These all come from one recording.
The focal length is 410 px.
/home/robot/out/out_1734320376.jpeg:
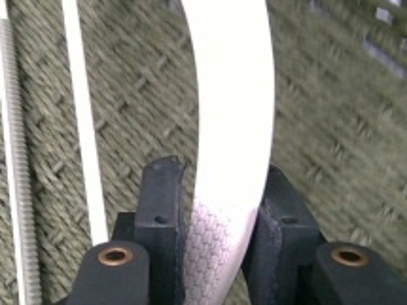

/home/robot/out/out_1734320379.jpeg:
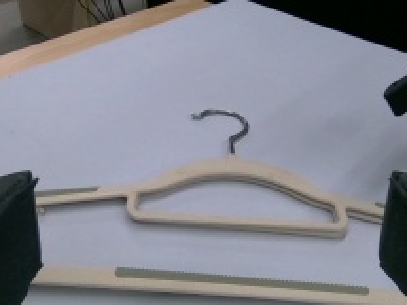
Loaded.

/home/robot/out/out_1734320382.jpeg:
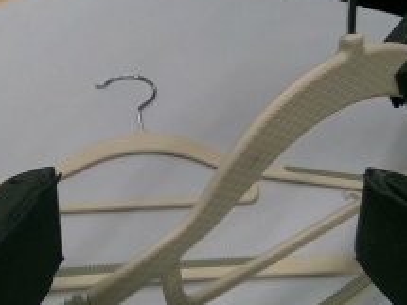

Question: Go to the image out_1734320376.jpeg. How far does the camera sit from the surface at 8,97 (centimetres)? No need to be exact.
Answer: ~18 cm.

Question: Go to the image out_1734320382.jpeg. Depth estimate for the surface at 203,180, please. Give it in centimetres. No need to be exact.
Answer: ~29 cm.

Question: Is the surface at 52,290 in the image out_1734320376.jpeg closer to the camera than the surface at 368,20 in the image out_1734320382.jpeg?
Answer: Yes.

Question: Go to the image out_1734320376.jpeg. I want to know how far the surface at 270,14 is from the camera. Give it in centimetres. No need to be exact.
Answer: ~18 cm.

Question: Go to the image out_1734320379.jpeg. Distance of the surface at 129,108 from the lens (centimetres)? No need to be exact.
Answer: ~40 cm.

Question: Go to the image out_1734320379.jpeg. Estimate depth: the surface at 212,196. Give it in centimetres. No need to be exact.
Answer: ~31 cm.

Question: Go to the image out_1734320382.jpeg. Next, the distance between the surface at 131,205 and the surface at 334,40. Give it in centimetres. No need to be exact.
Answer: ~30 cm.

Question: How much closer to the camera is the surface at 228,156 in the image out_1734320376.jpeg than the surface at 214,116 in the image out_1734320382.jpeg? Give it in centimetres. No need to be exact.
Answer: 26 cm.

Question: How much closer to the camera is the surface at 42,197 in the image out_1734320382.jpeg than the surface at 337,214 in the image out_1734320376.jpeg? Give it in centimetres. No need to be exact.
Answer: 7 cm.

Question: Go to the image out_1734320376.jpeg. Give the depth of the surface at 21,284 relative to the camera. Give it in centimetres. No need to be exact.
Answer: ~16 cm.

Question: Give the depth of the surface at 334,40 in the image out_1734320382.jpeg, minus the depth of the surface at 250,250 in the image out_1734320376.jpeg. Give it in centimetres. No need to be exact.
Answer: 36 cm.

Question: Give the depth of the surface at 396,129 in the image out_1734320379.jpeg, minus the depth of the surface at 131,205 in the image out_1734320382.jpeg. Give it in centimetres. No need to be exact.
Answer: 14 cm.

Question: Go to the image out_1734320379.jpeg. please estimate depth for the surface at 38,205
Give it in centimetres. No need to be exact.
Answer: ~29 cm.

